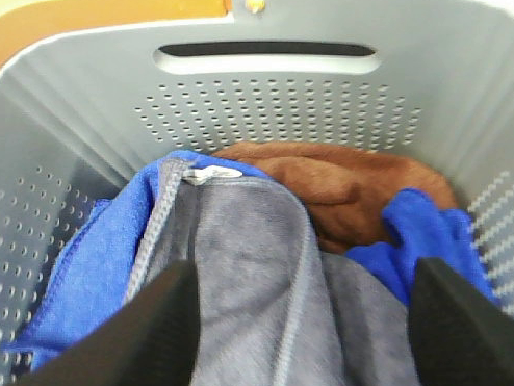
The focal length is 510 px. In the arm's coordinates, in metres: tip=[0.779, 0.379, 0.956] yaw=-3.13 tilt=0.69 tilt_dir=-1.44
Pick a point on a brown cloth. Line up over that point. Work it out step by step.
Brown cloth: at (337, 178)
Spot straight below the gripper: (321, 315)
Error right in the picture ≈ 0.008 m
Error up in the picture ≈ 0.079 m
Picture right, in the arm's axes = (cos(yaw), sin(yaw)) = (cos(-3.13), sin(-3.13)) = (-1.000, -0.012)
Picture up, in the arm's axes = (-sin(yaw), cos(yaw)) = (0.012, -1.000)
Move = error right × picture right + error up × picture up = 0.008 × (-1.000, -0.012) + 0.079 × (0.012, -1.000) = (-0.007, -0.079) m
Target = tip + move = (0.779, 0.379) + (-0.007, -0.079) = (0.772, 0.300) m
Length of the move = √((-0.007)² + (-0.079)²) = 0.079 m
Lined up before the move (within 0.02 m)? 0.079 ≥ 0.02, so no
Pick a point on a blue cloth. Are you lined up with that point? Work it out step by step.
Blue cloth: at (85, 256)
Spot straight below the gripper: (321, 315)
Error right in the picture ≈ -0.121 m
Error up in the picture ≈ 0.028 m
Picture right, in the arm's axes = (cos(yaw), sin(yaw)) = (cos(-3.13), sin(-3.13)) = (-1.000, -0.012)
Picture up, in the arm's axes = (-sin(yaw), cos(yaw)) = (0.012, -1.000)
Move = error right × picture right + error up × picture up = -0.121 × (-1.000, -0.012) + 0.028 × (0.012, -1.000) = (0.121, -0.027) m
Target = tip + move = (0.779, 0.379) + (0.121, -0.027) = (0.900, 0.352) m
Length of the move = √(0.121² + (-0.027)²) = 0.124 m
Lined up (within 0.02 m)? 0.124 ≥ 0.02, so no
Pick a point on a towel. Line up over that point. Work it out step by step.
Towel: at (245, 246)
Spot straight below the gripper: (321, 315)
Error right in the picture ≈ -0.042 m
Error up in the picture ≈ 0.034 m
Picture right, in the arm's axes = (cos(yaw), sin(yaw)) = (cos(-3.13), sin(-3.13)) = (-1.000, -0.012)
Picture up, in the arm's axes = (-sin(yaw), cos(yaw)) = (0.012, -1.000)
Move = error right × picture right + error up × picture up = -0.042 × (-1.000, -0.012) + 0.034 × (0.012, -1.000) = (0.042, -0.033) m
Target = tip + move = (0.779, 0.379) + (0.042, -0.033) = (0.821, 0.346) m
Length of the move = √(0.042² + (-0.033)²) = 0.053 m
Lined up before the move (within 0.02 m)? 0.053 ≥ 0.02, so no
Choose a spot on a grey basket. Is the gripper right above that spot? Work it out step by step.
Grey basket: at (471, 70)
Spot straight below the gripper: (321, 315)
Error right in the picture ≈ 0.068 m
Error up in the picture ≈ 0.105 m
Picture right, in the arm's axes = (cos(yaw), sin(yaw)) = (cos(-3.13), sin(-3.13)) = (-1.000, -0.012)
Picture up, in the arm's axes = (-sin(yaw), cos(yaw)) = (0.012, -1.000)
Move = error right × picture right + error up × picture up = 0.068 × (-1.000, -0.012) + 0.105 × (0.012, -1.000) = (-0.067, -0.106) m
Target = tip + move = (0.779, 0.379) + (-0.067, -0.106) = (0.712, 0.273) m
Length of the move = √((-0.067)² + (-0.106)²) = 0.125 m
Lined up (within 0.02 m)? 0.125 ≥ 0.02, so no
